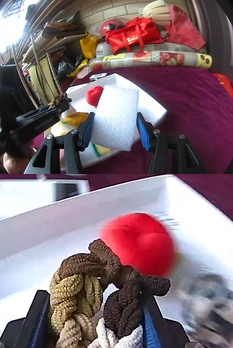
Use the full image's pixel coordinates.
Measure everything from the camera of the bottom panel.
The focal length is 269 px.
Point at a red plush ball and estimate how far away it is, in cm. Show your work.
Position in the image: (139, 242)
Opposite edges: (118, 215), (169, 274)
Size in pixels = sqrt((169 - 118)^2 + (274 - 215)^2) = 78 px
Physical size: about 6.6 cm
Depth = focal length * physical size / size in pixels = 269 * 6.6 / 78 = 22.8 cm
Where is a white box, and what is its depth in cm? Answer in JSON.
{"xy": [10, 203], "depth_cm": 27.1}
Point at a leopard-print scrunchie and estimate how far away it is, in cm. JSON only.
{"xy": [221, 310], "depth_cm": 17.7}
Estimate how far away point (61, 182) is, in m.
0.312
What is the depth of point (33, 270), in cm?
23.8
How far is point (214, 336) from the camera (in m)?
0.182
